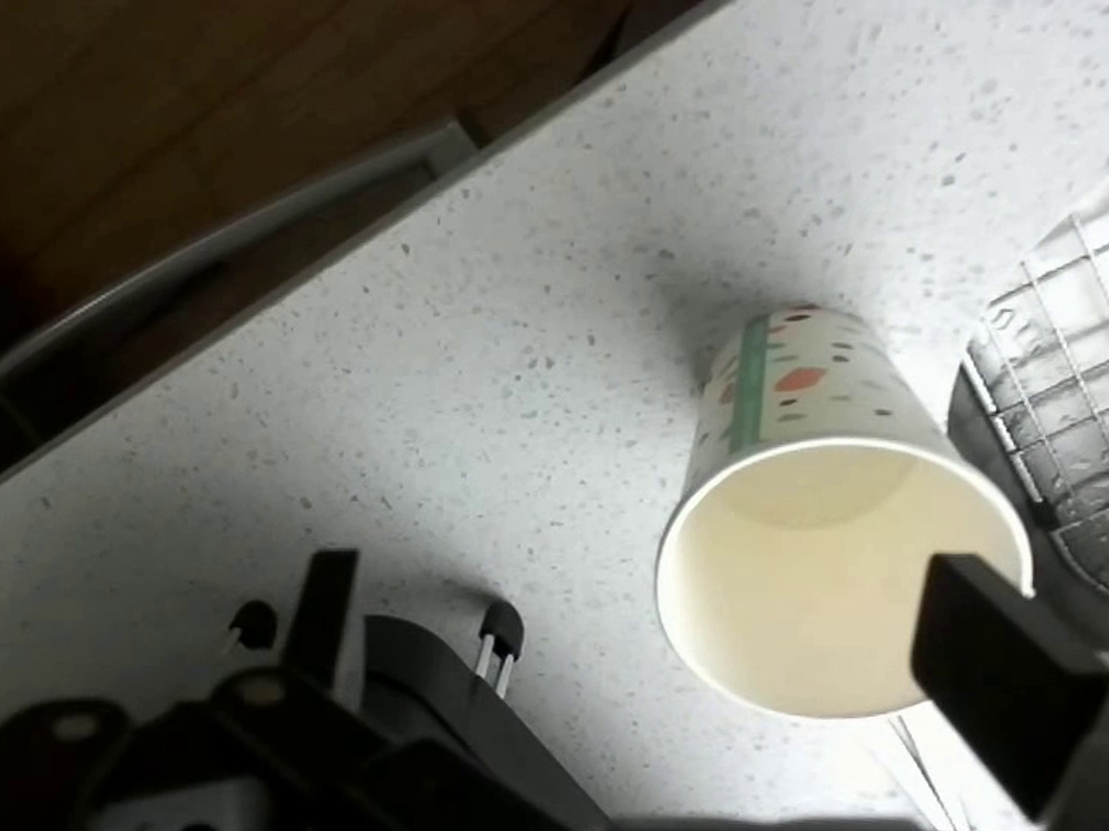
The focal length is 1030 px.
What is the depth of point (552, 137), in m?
0.32
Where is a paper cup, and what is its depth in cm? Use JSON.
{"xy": [834, 490], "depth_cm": 35.9}
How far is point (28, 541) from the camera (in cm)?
45.9
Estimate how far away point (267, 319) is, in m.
0.38
